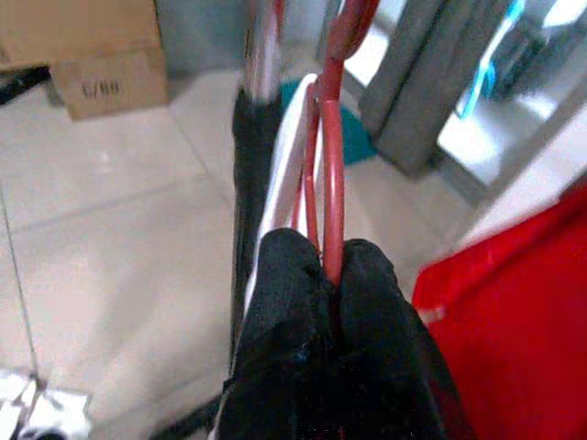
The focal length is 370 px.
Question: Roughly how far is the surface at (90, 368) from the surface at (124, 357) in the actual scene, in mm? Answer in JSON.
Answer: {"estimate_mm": 71}

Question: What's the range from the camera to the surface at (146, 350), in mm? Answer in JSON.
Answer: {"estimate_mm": 849}

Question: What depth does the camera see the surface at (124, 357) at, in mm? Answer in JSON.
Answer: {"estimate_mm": 834}

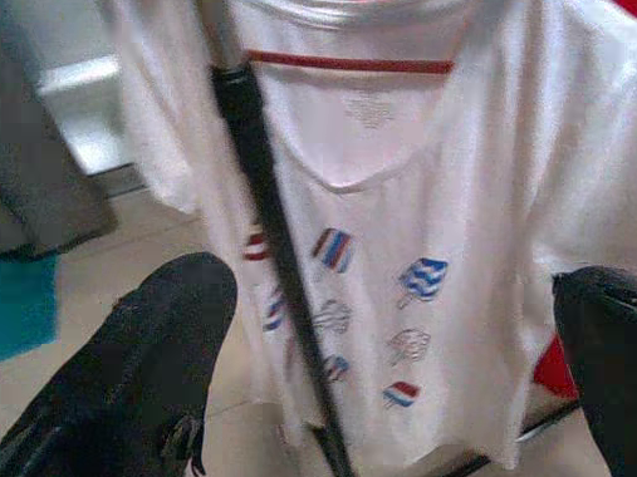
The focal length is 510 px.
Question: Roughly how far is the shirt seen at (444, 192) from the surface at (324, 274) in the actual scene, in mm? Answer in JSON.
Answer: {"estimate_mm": 160}

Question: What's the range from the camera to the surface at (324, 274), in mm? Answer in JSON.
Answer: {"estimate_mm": 485}

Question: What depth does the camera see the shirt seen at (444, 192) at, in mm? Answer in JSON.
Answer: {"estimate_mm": 367}

